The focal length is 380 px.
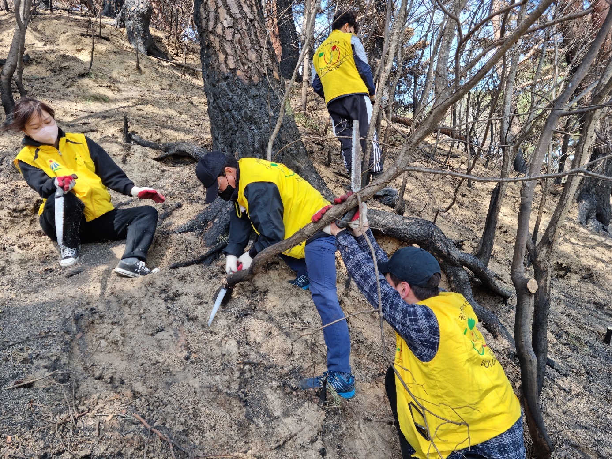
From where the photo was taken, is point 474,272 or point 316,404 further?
point 474,272

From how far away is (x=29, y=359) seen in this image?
82.7 inches

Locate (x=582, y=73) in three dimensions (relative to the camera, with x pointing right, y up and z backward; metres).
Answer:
(1.62, 0.91, -2.26)

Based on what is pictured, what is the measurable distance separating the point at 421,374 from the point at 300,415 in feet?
2.57

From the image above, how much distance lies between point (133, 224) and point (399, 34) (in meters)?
2.84

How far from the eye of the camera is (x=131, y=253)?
9.78 ft

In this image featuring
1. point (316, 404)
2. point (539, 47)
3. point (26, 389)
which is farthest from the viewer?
point (539, 47)

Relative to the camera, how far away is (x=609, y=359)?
342 cm

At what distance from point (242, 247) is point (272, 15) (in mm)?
5036

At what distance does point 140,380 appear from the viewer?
219 cm

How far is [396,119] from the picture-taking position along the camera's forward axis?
7031mm

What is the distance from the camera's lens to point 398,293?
202 centimetres

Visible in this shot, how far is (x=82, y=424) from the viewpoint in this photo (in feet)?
6.15

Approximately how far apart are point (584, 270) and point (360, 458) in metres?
4.37

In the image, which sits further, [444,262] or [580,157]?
[444,262]

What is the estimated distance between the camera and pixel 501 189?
333cm

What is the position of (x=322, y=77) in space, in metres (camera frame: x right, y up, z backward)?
(0.17, 1.56, -3.94)

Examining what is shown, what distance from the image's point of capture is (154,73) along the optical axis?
20.4ft

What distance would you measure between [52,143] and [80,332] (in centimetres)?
158

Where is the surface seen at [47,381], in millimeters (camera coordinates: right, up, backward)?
(-1352, -797, -2010)

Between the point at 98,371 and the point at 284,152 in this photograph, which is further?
the point at 284,152

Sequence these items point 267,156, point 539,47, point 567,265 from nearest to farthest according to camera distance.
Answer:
point 267,156
point 567,265
point 539,47

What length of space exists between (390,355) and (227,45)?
3089mm
